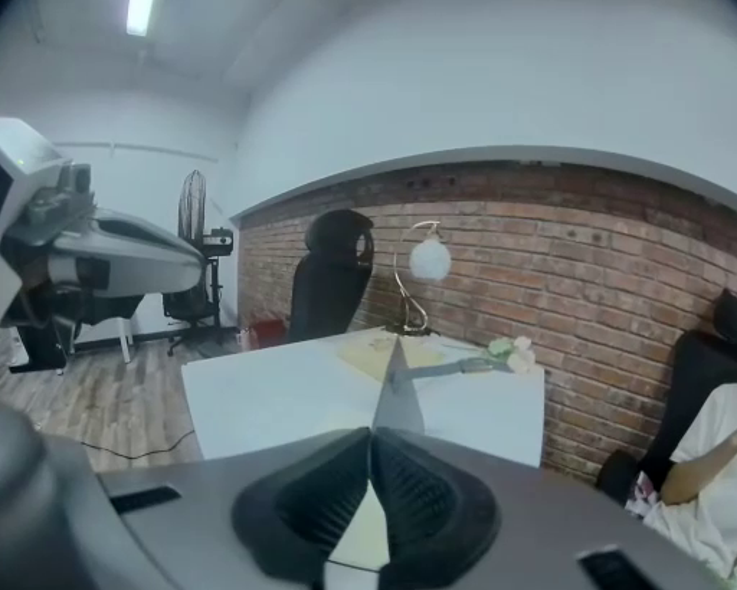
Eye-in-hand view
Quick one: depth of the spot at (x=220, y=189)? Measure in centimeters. 228.6 centimeters
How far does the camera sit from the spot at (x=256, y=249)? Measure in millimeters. 2059 millimeters
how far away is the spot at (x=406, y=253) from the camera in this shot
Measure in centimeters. 95.3 centimeters
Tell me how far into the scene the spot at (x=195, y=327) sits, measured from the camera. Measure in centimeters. 211.6 centimeters
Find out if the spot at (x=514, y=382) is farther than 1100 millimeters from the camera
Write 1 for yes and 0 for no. 0
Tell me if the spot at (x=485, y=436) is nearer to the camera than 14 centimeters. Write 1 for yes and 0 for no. 0
